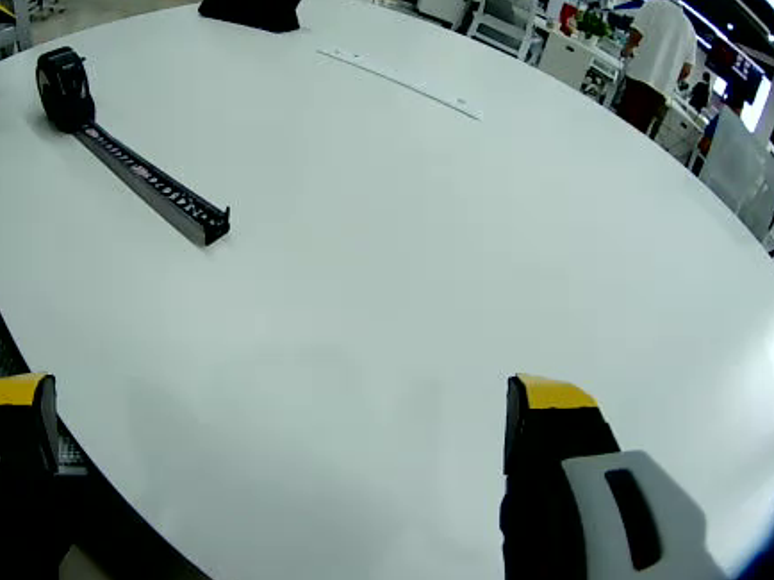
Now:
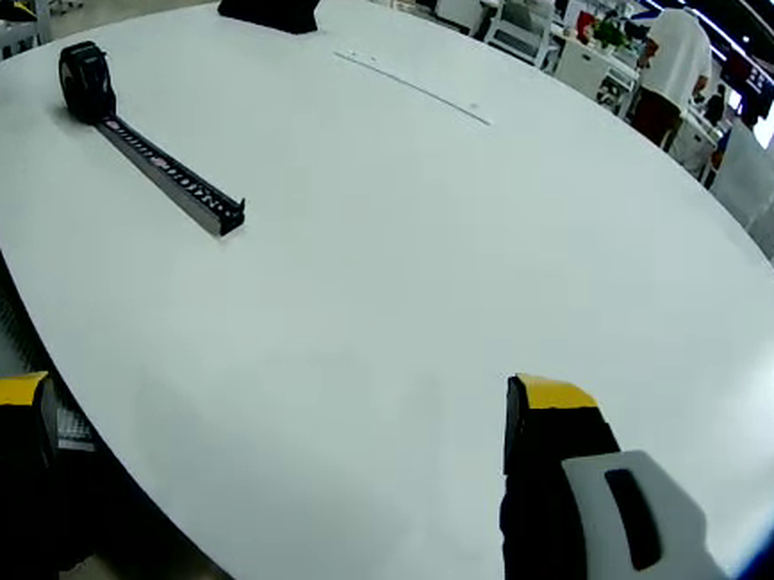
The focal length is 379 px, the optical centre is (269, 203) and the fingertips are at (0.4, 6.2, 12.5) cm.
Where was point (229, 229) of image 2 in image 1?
[214, 239]
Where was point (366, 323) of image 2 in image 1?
[359, 327]
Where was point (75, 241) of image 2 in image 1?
[56, 256]
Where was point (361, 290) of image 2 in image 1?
[353, 293]
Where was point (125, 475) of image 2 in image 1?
[115, 494]
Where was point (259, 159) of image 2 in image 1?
[243, 162]
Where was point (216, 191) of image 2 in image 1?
[199, 200]
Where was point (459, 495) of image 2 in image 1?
[457, 494]
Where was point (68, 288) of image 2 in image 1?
[50, 305]
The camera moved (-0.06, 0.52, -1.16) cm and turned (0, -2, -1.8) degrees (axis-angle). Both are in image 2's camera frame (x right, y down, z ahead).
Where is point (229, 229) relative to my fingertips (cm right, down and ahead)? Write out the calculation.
Same point in image 1: (214, 239)
Lens distortion: small
With the camera's turn undone = (214, 239) rotated by (0, 2, 1.8) degrees = (226, 237)
Parallax in y = 237 − 229 = 8 px, too small to triangulate
Depth ≈ 29.2 cm
Right of the camera = (x − centre x) × depth / focal length = (229 − 269) × 29.2 / 379 = -3.1 cm
Down from the camera = (y − centre y) × depth / focal length = (229 − 203) × 29.2 / 379 = 2.0 cm
Offset = (right, down, depth) − fingertips = (-3.1, 2.0, 29.2) − (0.4, 6.2, 12.5) = (-3.5, -4.2, 16.7) cm
Between the fingers? no
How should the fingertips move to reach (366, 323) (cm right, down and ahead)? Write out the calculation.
Same point in image 1: (359, 327)
Lens distortion: small
With the camera's turn undone = (359, 327) rotated by (0, 2, 1.8) degrees = (369, 331)
Parallax in y = 331 − 323 = 8 px, too small to triangulate
Depth ≈ 24.1 cm
Right of the camera ≈ 6.5 cm
Down from the camera ≈ 8.1 cm
Offset = (right, down, depth) − fingertips = (6.5, 8.1, 24.1) − (0.4, 6.2, 12.5) = (6.1, 1.9, 11.6) cm
Between the fingers? no
